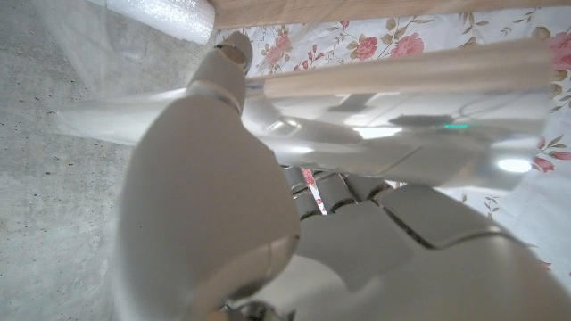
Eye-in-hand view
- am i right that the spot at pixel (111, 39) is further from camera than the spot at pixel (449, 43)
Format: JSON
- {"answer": true}
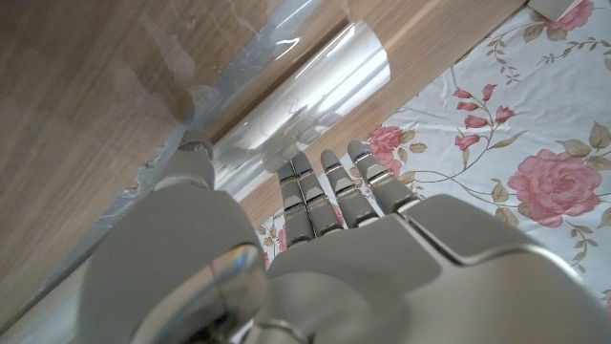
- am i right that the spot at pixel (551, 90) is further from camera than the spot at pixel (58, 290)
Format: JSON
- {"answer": true}
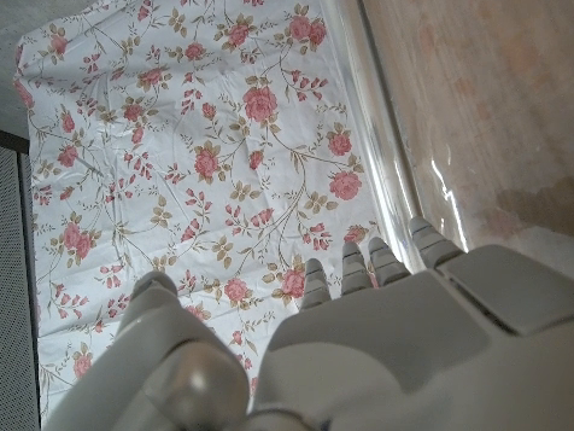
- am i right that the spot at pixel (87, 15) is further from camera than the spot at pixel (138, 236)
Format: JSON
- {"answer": true}
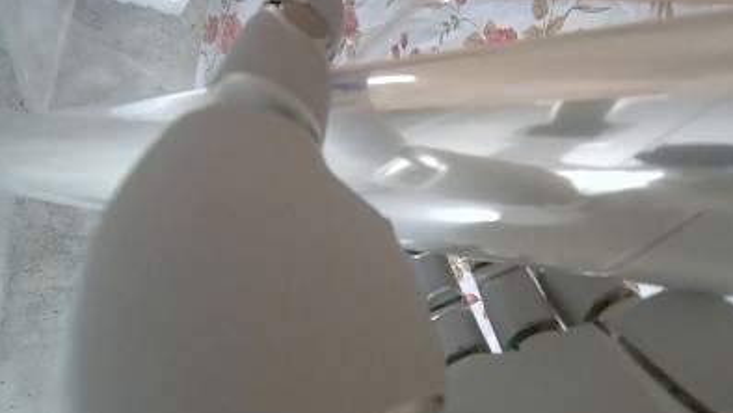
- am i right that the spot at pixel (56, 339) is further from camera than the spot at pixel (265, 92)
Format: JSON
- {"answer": true}
